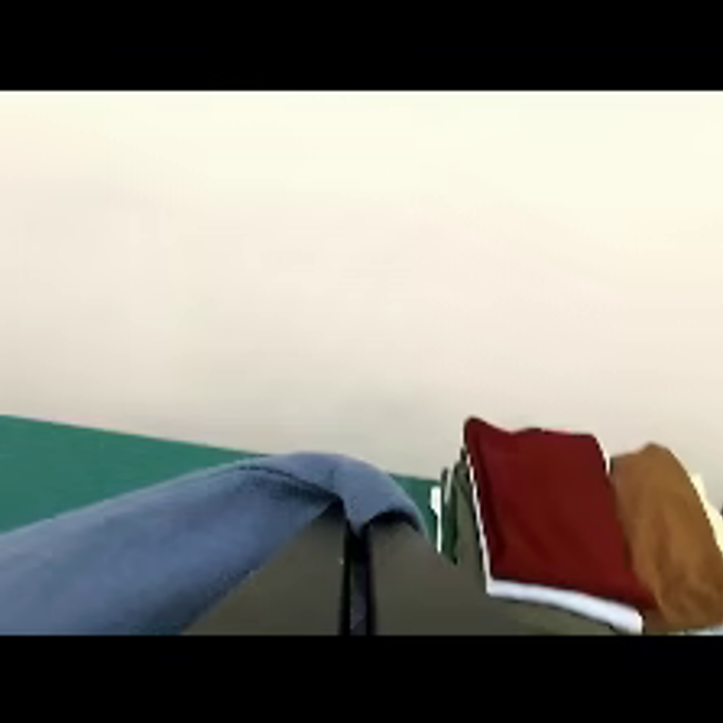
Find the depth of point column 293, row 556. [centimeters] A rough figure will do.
13
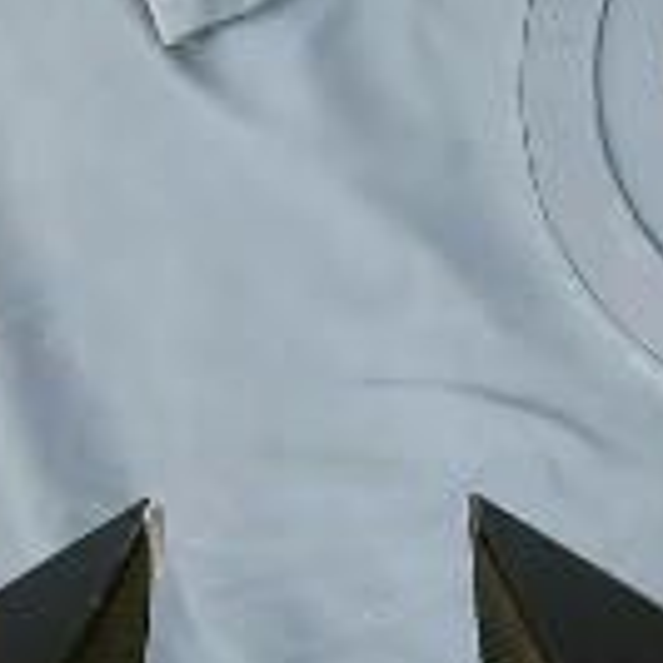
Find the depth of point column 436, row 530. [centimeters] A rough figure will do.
35
